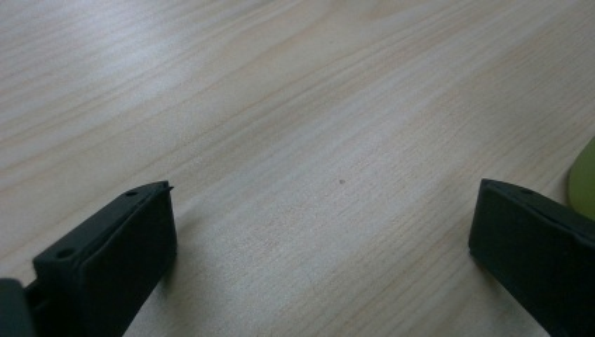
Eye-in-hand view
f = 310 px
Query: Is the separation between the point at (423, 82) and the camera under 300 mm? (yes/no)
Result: Yes
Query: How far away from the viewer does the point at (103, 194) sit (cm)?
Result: The camera is 10.6 cm from the point at (103, 194).
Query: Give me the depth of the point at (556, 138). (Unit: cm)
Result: That's 11.7 cm.
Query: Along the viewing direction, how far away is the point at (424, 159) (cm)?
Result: The point at (424, 159) sits about 11.3 cm away.
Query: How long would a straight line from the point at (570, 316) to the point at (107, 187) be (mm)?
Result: 132 mm
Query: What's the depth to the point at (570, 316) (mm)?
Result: Estimated at 61 mm.
